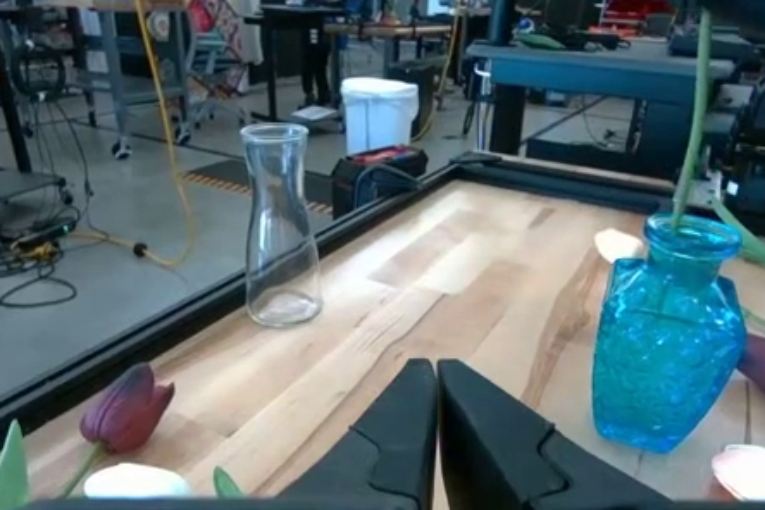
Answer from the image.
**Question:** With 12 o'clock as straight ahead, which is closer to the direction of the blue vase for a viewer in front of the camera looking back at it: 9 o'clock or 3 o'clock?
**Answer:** 9 o'clock

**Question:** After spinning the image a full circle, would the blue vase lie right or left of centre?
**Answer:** right

